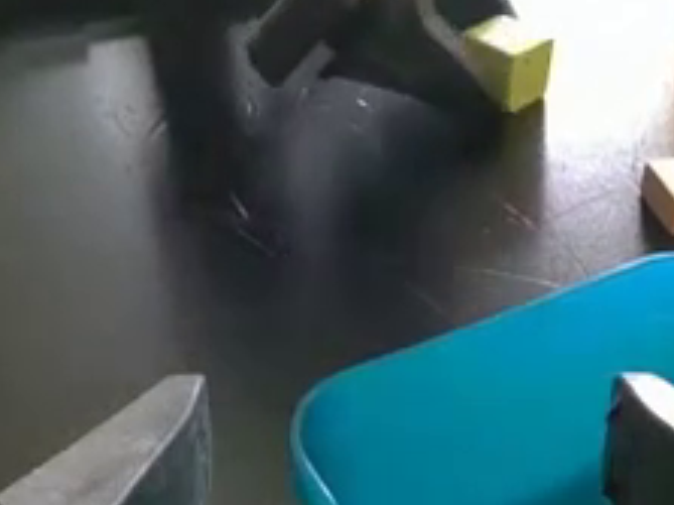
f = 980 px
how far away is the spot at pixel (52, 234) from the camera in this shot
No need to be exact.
36 cm

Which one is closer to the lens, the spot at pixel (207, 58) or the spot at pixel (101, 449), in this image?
The spot at pixel (101, 449)

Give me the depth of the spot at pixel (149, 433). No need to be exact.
9 cm

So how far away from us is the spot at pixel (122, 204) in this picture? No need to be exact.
37 cm

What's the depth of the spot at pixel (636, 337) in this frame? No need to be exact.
25 cm

